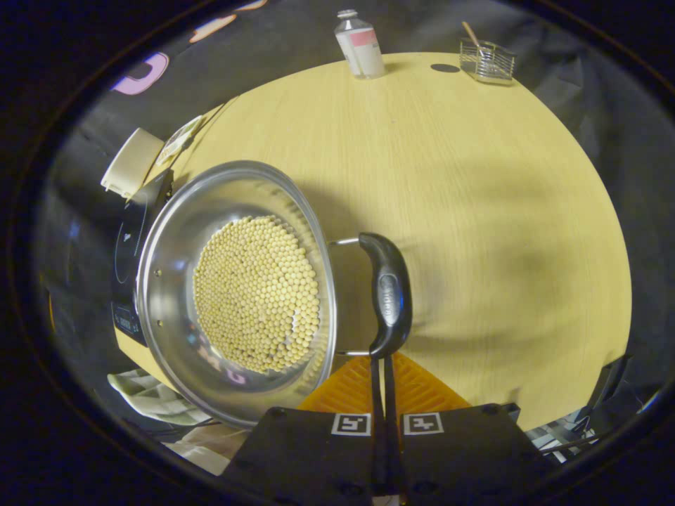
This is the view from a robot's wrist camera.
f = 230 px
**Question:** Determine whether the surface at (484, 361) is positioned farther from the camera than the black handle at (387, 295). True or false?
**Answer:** True

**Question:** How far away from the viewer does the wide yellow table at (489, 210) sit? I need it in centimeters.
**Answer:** 17.3

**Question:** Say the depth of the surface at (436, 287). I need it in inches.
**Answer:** 6.9

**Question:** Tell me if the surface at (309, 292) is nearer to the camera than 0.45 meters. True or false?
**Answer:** True

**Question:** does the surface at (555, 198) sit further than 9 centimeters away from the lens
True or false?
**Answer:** True

